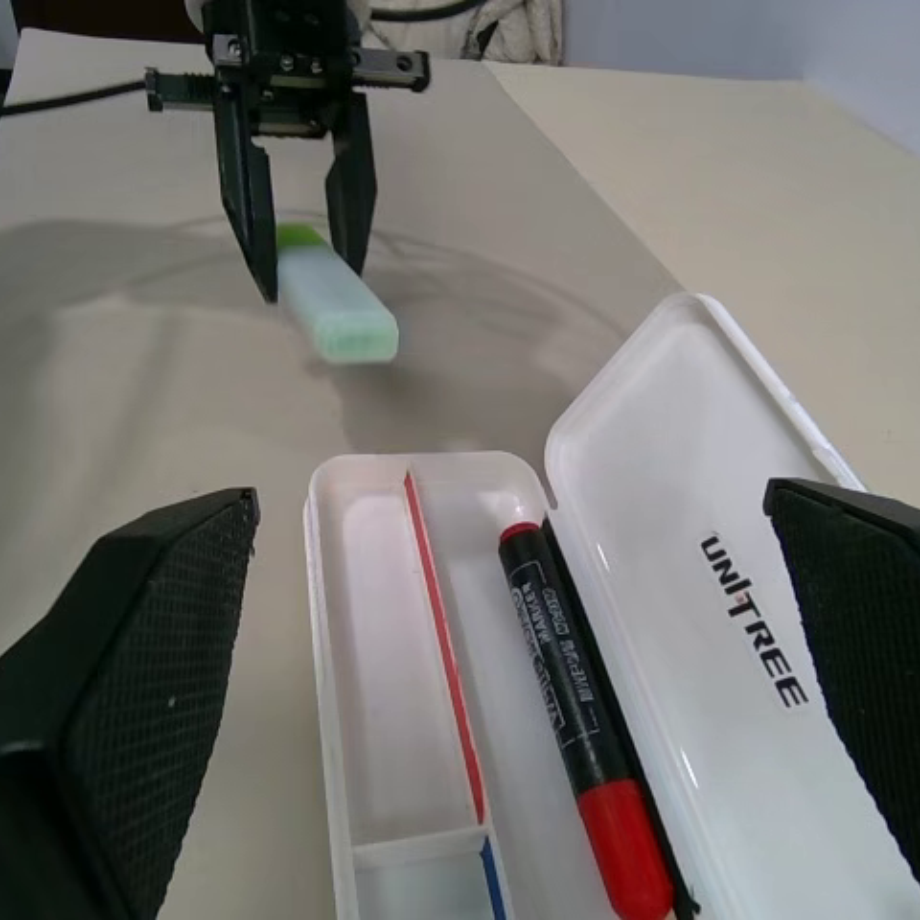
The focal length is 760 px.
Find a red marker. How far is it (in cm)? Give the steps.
Pixel: (612, 809)
Edges: (556, 732), (607, 715)
Apparent size = √((607 - 556)² + (732 - 715)²) = 54 px
Real size ≈ 1.5 cm
Depth = focal length · real size / apparent size = 760 · 1.5 / 54 = 21.1 cm
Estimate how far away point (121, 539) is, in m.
0.076
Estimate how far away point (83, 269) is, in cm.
36.8
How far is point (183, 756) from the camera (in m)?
0.074
